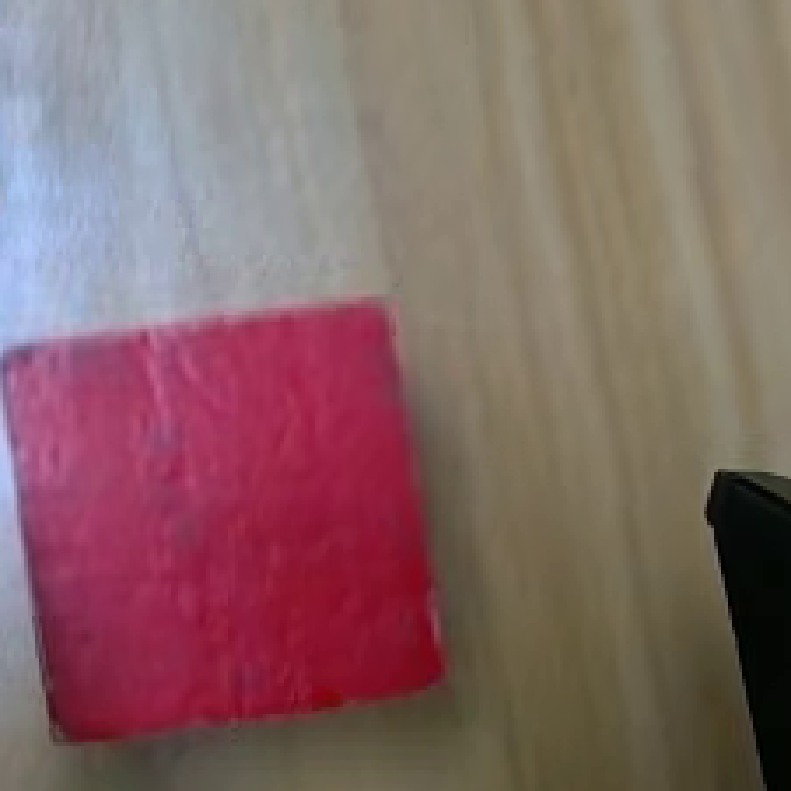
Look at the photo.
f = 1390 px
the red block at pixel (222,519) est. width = 0.040 metres
